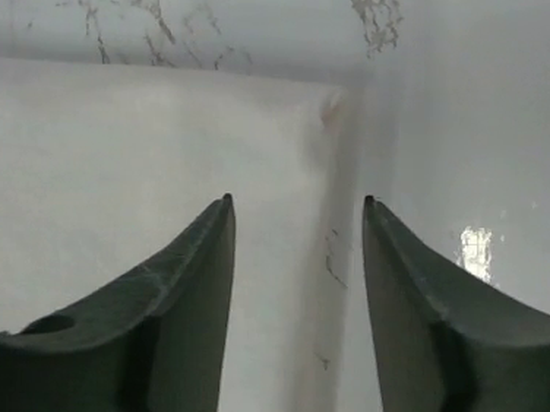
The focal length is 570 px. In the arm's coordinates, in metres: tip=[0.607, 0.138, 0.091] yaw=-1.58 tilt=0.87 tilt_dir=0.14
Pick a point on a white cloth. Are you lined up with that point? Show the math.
White cloth: pixel (6, 184)
Where the gripper would land, going straight down: (329, 188)
Error right in the image ~ -0.140 m
Error up in the image ~ 0.000 m
Image right, in the arm's axes = (cos(yaw), sin(yaw)) = (cos(-1.58), sin(-1.58)) = (-0.009, -1.000)
Image up, in the arm's axes = (-sin(yaw), cos(yaw)) = (1.000, -0.009)
Move = error right * image right + error up * image up = -0.140 * (-0.009, -1.000) + 0.000 * (1.000, -0.009) = (0.001, 0.140) m
New position = tip + move = (0.607, 0.138) + (0.001, 0.140) = (0.608, 0.278) m
Distance to move = sqrt(0.001**2 + 0.140**2) = 0.140 m
Lined up (within 0.02 m)? 0.140 >= 0.02, so no
